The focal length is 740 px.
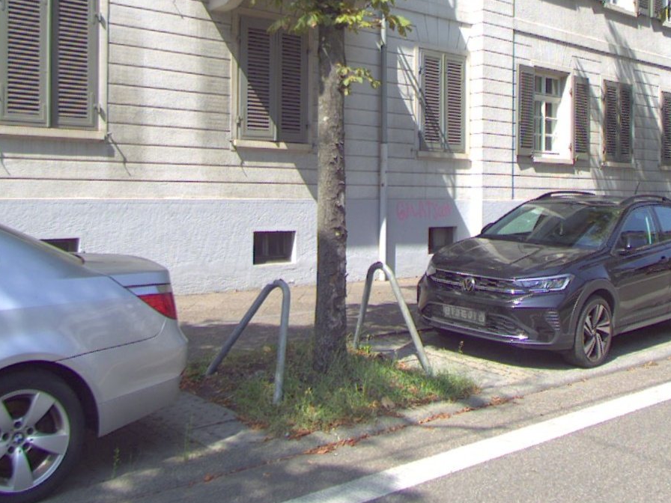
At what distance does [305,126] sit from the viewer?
11.0 metres

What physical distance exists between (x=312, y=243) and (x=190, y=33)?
11.4ft

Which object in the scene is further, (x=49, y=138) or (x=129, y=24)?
(x=129, y=24)

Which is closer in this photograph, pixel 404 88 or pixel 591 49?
pixel 404 88

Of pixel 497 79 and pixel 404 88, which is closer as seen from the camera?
pixel 404 88

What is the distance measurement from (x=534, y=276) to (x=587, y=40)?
10.4 meters

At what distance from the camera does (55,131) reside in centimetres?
860

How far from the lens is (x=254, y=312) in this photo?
8.87 metres

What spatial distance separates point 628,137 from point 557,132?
2.46 meters

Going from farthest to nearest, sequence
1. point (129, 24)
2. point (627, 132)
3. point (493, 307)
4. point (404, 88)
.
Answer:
point (627, 132), point (404, 88), point (129, 24), point (493, 307)

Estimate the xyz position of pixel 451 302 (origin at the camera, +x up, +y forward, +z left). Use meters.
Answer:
(-0.46, 7.11, -1.10)

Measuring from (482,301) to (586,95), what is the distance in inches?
400

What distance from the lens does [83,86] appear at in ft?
28.9

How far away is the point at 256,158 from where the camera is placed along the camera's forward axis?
34.5 ft

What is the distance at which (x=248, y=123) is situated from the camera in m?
10.4

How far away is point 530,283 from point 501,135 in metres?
7.53

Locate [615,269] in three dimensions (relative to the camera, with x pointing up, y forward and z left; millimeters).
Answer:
(-150, 7013, -2595)

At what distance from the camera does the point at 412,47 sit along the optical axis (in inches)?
490

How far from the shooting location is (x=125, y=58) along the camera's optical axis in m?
9.14

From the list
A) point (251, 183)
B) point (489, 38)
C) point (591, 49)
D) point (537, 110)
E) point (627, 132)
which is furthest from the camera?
point (627, 132)

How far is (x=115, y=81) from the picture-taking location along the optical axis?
9086 mm

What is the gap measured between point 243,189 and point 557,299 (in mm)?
5203

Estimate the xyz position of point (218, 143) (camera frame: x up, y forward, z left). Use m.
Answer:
(1.44, 10.11, 1.61)
